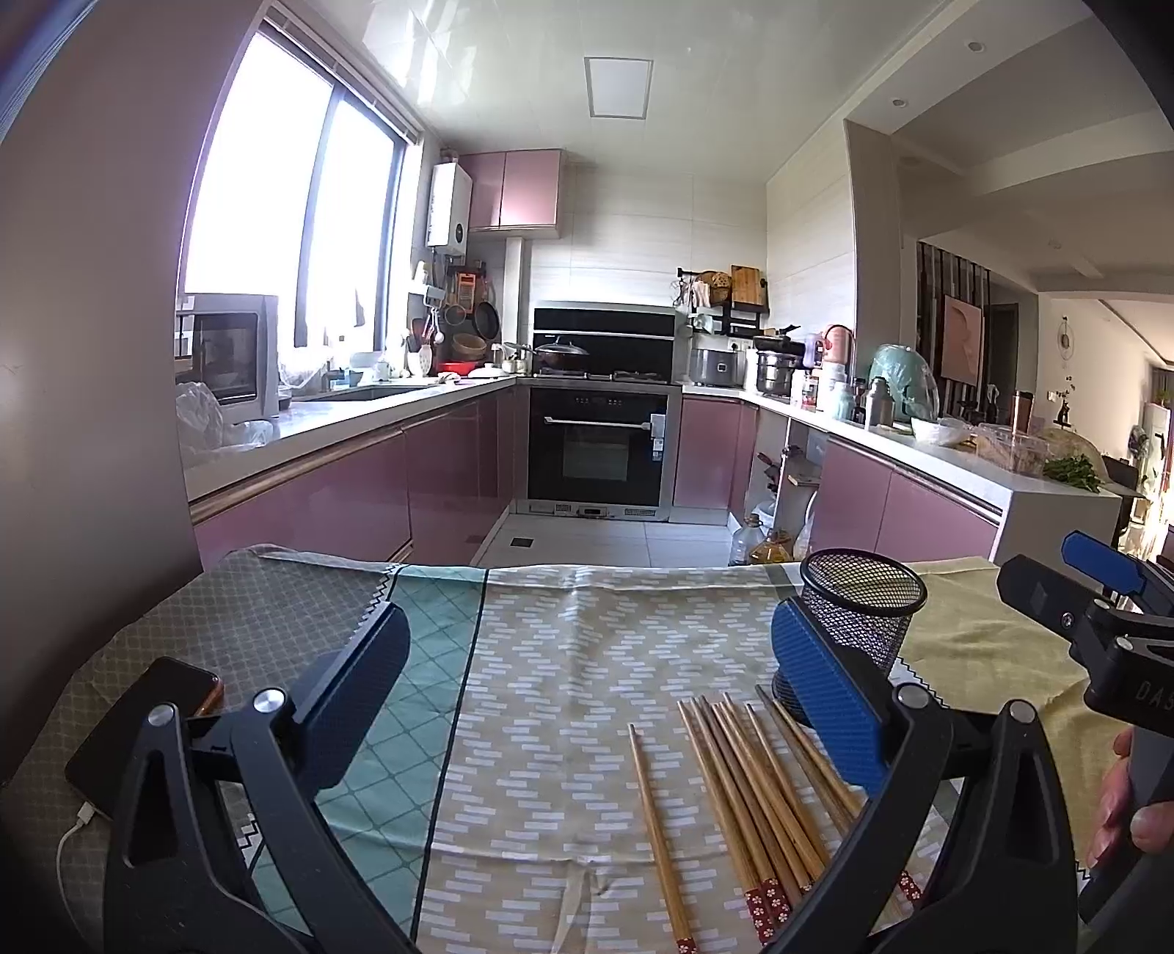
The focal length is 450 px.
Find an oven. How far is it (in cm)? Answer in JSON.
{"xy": [601, 455], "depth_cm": 249.1}
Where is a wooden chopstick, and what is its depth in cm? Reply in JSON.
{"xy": [642, 776], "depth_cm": 20.5}
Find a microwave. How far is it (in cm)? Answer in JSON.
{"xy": [226, 336], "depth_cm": 57.3}
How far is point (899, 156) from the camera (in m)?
1.65
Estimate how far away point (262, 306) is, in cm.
63.7
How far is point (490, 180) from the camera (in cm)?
234.3
